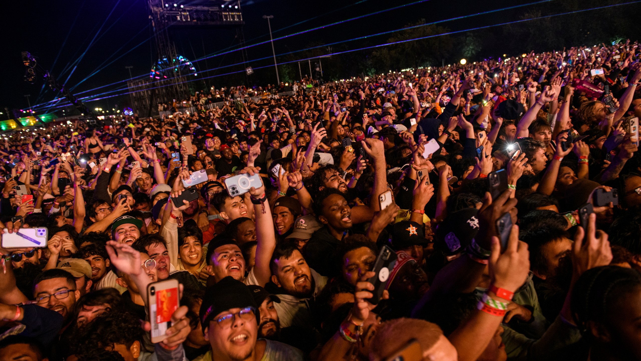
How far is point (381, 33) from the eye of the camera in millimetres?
59719

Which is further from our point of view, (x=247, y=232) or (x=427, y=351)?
(x=247, y=232)

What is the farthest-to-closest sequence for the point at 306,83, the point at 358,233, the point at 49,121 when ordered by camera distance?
the point at 49,121 > the point at 306,83 > the point at 358,233

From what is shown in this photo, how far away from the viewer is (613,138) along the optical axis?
4441 millimetres

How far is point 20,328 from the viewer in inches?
88.1

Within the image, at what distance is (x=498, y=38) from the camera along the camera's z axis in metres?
55.2

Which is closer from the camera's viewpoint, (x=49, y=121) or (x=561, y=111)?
(x=561, y=111)

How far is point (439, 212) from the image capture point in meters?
3.84

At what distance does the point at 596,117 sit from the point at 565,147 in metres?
3.86

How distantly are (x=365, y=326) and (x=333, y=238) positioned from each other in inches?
72.4

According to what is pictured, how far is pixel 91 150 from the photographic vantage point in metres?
13.0

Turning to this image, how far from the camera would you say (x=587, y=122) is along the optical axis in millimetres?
6434

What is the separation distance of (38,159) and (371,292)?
553 inches

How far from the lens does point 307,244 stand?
343 centimetres

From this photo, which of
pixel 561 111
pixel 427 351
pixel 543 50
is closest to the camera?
pixel 427 351

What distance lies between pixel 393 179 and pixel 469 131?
5.93 ft

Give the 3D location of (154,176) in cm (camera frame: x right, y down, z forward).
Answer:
(-393, -10, 774)

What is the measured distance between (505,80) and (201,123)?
15.3 meters

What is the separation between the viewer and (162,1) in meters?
33.1

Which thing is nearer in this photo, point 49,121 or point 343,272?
point 343,272

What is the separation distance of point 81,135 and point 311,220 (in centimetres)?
2792

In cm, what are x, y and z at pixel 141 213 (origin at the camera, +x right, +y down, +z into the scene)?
(-260, 47, 473)

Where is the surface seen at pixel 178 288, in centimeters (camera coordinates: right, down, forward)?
(-80, 61, 185)
